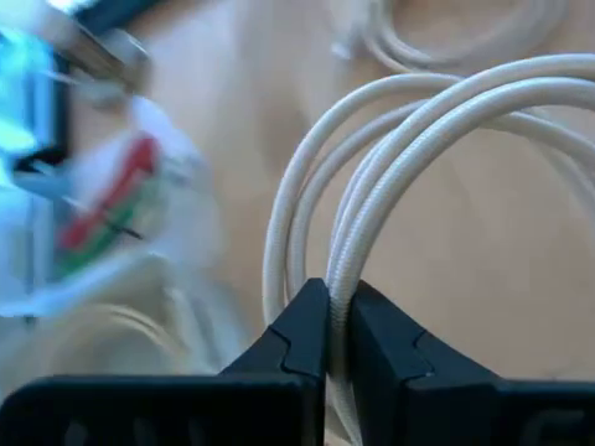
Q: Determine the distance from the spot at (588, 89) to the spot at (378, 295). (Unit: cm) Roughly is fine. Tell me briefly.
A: The Euclidean distance from the spot at (588, 89) to the spot at (378, 295) measures 7 centimeters.
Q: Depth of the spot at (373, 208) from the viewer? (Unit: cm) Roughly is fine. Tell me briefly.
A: The spot at (373, 208) appears at a camera distance of 9 centimeters.
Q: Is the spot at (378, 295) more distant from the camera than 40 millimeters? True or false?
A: True.
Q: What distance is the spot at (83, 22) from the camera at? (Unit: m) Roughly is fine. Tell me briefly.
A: From the lens, the spot at (83, 22) is about 0.53 meters away.
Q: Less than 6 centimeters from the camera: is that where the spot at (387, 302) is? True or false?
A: False.
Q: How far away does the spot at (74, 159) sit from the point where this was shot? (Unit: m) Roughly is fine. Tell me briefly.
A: The range from the camera to the spot at (74, 159) is 0.48 meters.
